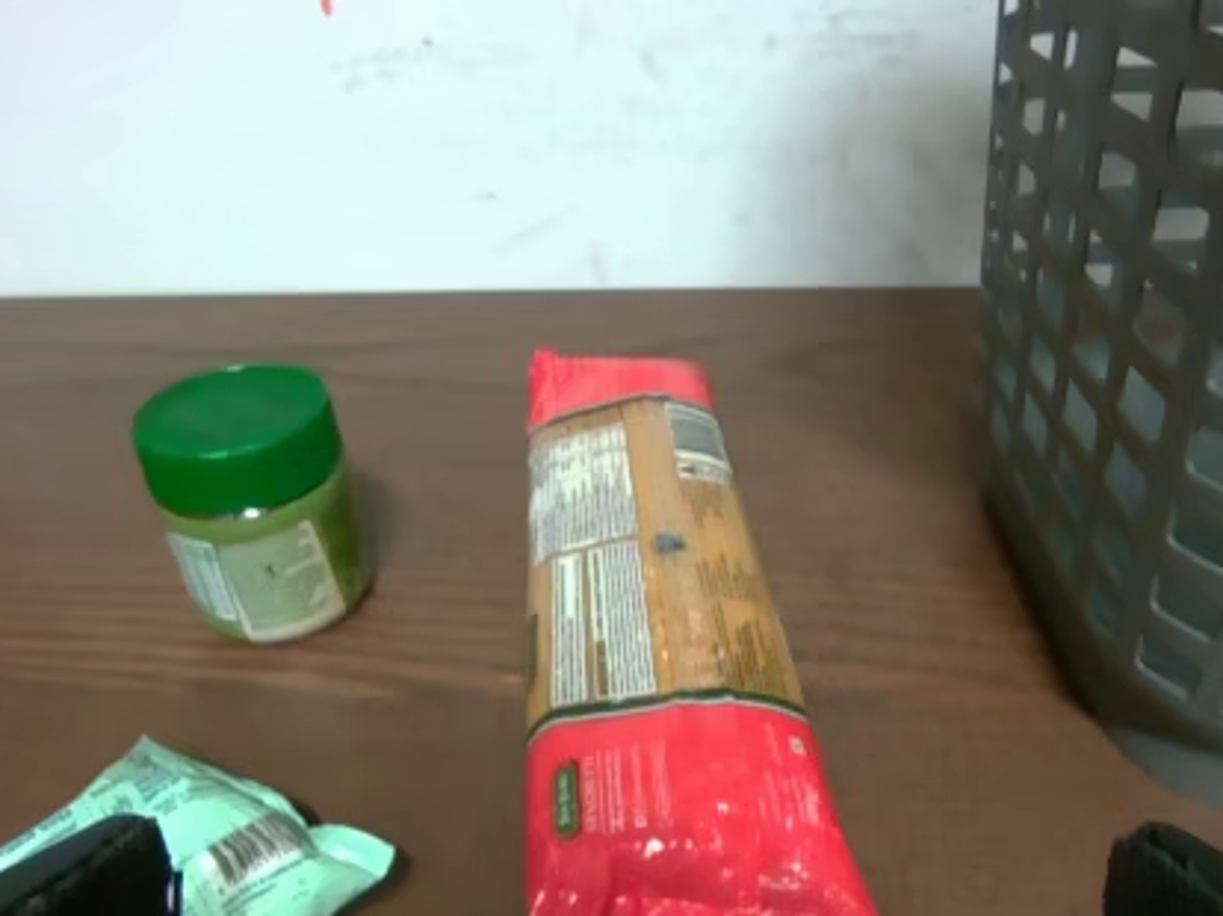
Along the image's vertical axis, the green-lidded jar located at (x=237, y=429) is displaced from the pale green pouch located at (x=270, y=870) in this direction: up.
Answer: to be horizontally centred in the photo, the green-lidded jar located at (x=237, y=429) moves right.
